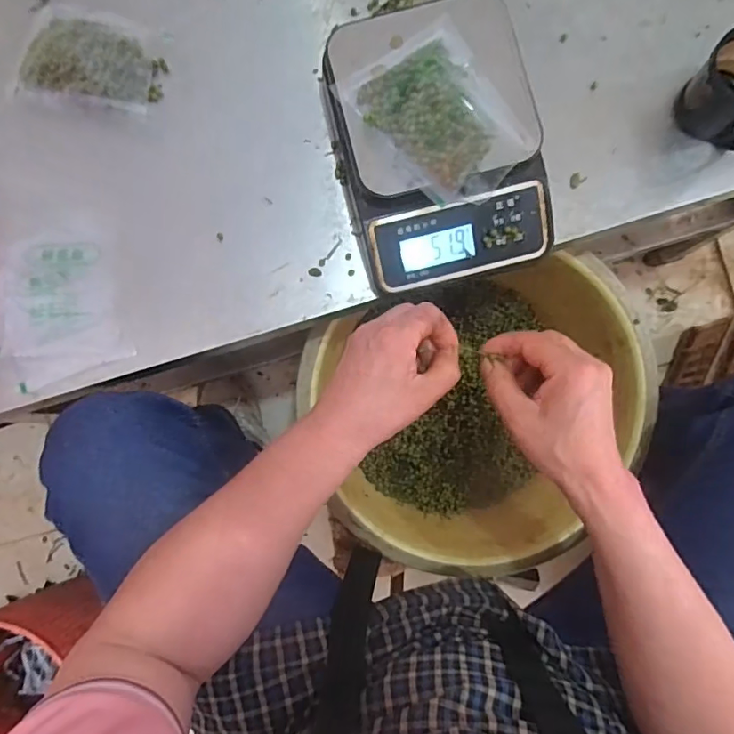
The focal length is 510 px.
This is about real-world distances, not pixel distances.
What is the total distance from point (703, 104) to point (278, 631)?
1.824 feet

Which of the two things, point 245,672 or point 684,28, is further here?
point 684,28

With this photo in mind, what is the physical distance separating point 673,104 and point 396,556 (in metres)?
0.489

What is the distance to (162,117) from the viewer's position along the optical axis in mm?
469

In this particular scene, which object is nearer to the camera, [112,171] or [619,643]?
[619,643]

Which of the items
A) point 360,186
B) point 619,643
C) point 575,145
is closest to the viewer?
point 619,643

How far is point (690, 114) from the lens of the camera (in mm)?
463

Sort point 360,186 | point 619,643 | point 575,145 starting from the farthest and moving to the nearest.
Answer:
point 575,145, point 360,186, point 619,643

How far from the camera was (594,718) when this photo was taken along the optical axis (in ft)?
1.135

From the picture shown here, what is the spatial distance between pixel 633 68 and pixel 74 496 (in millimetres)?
589

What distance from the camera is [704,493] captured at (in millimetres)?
434

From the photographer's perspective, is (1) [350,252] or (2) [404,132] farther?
(1) [350,252]

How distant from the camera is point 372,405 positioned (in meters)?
0.346

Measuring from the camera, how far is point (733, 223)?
71.5cm

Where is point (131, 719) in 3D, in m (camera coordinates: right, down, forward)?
(-0.127, 0.189, 0.248)

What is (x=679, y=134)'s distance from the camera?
1.541ft

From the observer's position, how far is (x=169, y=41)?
48.0cm

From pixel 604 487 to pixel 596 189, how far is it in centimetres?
26.5

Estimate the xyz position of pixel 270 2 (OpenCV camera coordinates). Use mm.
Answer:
(-90, -329, 492)

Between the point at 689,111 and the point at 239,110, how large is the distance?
0.387 m

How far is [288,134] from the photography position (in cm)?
47.6

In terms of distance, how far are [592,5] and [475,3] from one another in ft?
0.438

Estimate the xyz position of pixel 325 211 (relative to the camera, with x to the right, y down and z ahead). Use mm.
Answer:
(-39, -134, 460)
